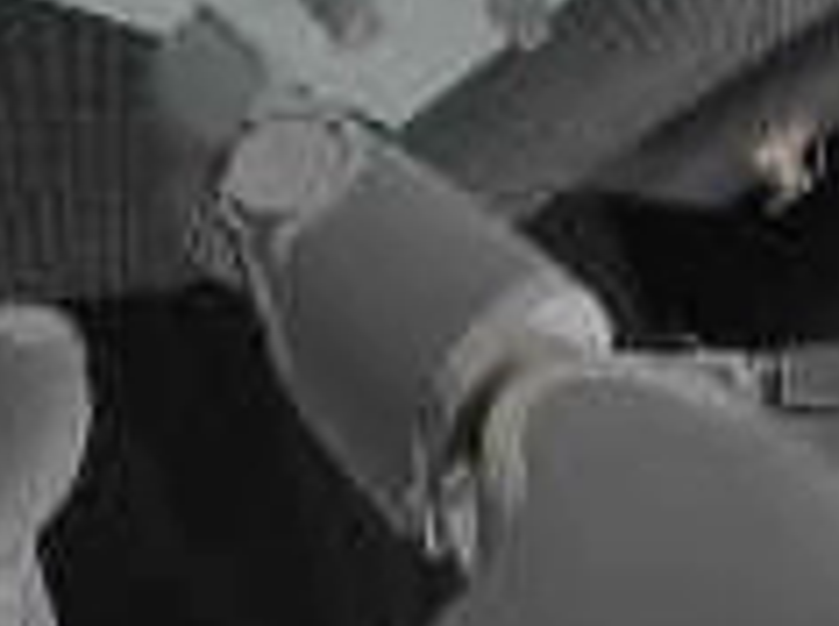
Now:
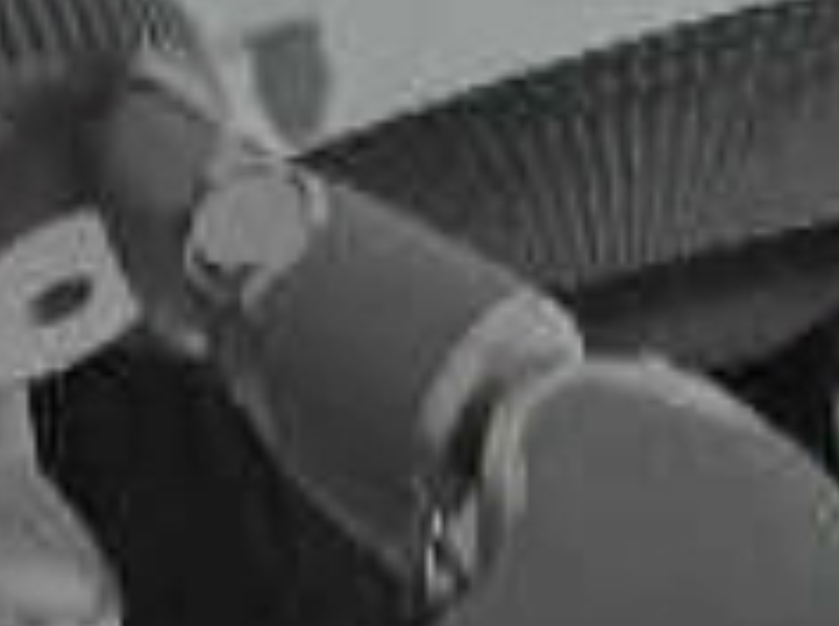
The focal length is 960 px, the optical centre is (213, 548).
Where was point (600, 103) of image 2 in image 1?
out of view
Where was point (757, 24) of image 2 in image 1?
out of view
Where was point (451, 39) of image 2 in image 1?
out of view
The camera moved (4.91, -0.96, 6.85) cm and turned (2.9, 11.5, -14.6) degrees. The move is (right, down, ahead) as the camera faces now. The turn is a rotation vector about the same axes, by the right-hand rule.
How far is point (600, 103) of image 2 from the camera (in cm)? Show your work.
Same point in image 1: out of view, so can't triangulate
Depth by eye ≈ 32.8 cm
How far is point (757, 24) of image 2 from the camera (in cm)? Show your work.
Same point in image 1: out of view, so can't triangulate
Depth by eye ≈ 27.5 cm
